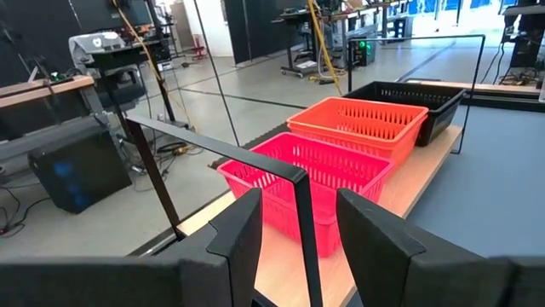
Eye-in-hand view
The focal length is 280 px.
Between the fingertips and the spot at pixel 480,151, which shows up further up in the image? The spot at pixel 480,151
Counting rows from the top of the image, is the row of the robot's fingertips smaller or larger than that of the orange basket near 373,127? Larger
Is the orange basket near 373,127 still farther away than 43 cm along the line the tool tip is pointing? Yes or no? No
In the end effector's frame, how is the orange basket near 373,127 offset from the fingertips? 144 mm right; 50 mm down; 326 mm forward
